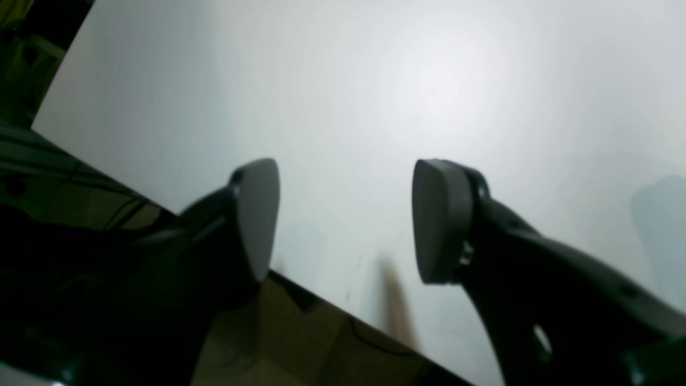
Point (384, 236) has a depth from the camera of 7.9 in.
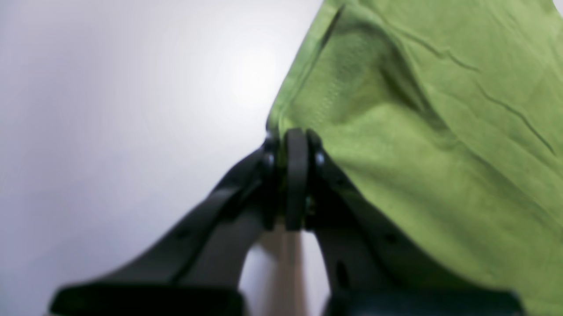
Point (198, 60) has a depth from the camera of 5.5 in.
